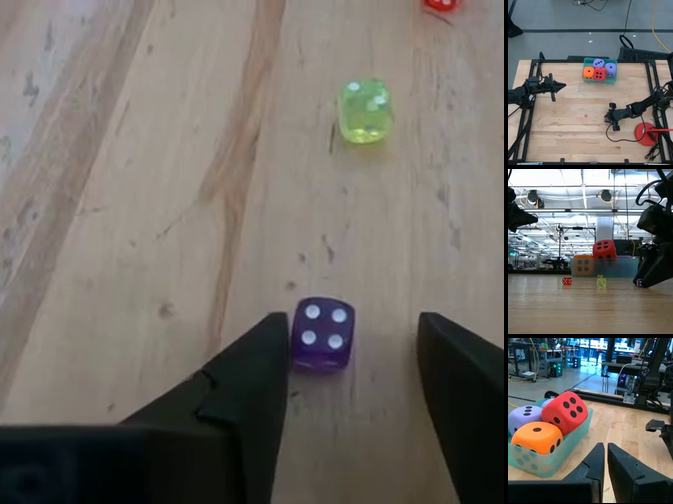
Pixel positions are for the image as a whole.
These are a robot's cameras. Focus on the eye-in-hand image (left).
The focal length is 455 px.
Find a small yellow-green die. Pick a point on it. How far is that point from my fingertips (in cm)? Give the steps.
Where the fingertips would meet: pixel (351, 331), depth: about 10.9 cm
Small yellow-green die: pixel (364, 108), depth: about 12.8 cm
Forward = object depth - fingertip depth = 12.8 - 10.9 = 1.9 cm
Right of the fingertips: about 0.6 cm
Down from the fingertips: about -6.0 cm
Total distance = sqrt(forward^2 + right^2 + down^2) = sqrt(1.9^2 + 0.6^2 + (-6.0)^2) = 6.3 cm
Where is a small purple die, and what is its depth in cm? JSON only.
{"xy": [322, 336], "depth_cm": 10.3}
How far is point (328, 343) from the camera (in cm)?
10.2
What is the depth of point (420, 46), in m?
0.153
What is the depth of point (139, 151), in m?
0.133
